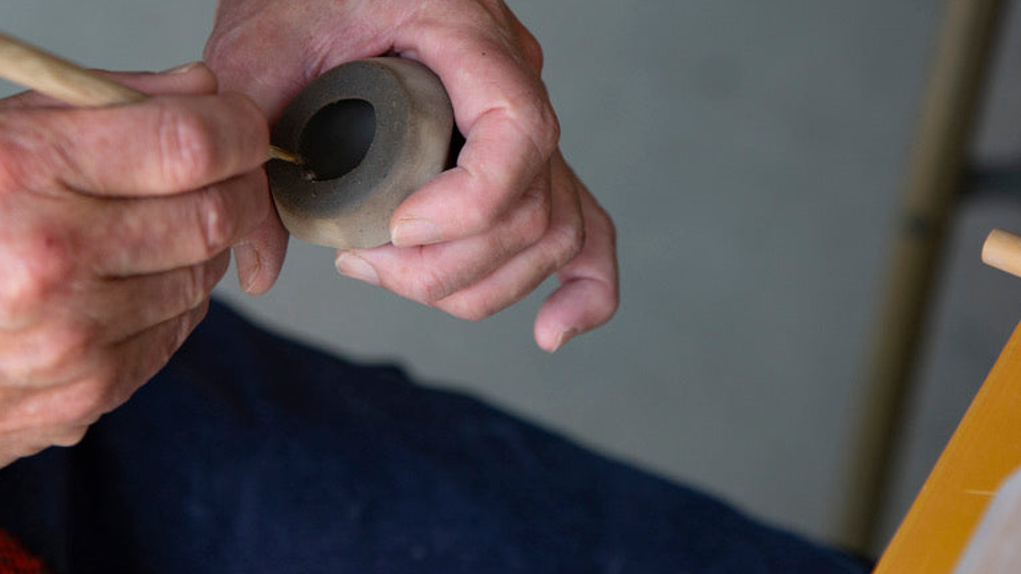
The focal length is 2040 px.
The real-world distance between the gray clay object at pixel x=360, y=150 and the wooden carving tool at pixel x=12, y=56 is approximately 17.0 cm.
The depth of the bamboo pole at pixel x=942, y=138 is 124.5 cm.
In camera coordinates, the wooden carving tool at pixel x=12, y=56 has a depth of 60.2 cm.
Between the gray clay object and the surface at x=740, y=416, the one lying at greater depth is the surface at x=740, y=416.
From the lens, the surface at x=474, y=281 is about 75.8 cm away.
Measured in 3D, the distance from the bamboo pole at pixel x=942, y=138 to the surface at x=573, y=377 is 53.4 cm.
